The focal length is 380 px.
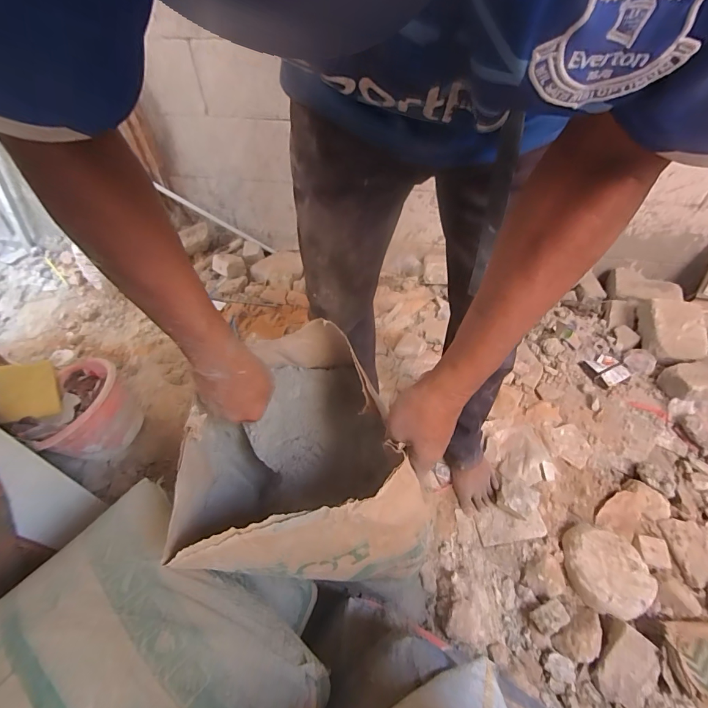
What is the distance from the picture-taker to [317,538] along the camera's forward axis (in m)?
0.38

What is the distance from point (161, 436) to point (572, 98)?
0.99m

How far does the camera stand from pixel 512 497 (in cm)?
80.5

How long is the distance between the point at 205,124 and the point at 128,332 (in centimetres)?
73.0

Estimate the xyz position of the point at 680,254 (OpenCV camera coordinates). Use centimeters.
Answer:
(105.3, -32.0, 121.3)

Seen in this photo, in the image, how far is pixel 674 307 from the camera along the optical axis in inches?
43.67

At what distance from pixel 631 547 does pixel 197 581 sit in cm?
79.3

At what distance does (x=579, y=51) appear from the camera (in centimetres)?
18.2

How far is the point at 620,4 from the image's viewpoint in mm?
163

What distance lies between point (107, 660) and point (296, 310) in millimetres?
985

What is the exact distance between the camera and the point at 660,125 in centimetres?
22.2

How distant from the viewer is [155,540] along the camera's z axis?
1.544 ft

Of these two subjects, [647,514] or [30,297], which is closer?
[647,514]

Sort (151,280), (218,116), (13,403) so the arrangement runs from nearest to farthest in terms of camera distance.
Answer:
1. (151,280)
2. (13,403)
3. (218,116)

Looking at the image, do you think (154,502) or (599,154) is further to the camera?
(154,502)

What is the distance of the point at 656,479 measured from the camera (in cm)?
83.3

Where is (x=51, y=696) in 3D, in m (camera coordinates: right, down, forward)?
(-0.288, 0.326, 0.358)

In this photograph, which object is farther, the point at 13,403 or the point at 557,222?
the point at 13,403

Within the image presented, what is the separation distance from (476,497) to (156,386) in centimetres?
88.8

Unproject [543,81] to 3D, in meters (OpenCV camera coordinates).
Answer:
(0.100, -0.143, 0.197)

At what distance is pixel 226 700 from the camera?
36.6cm

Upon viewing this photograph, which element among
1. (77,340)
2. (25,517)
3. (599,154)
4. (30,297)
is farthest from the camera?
(30,297)

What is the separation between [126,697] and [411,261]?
4.262ft
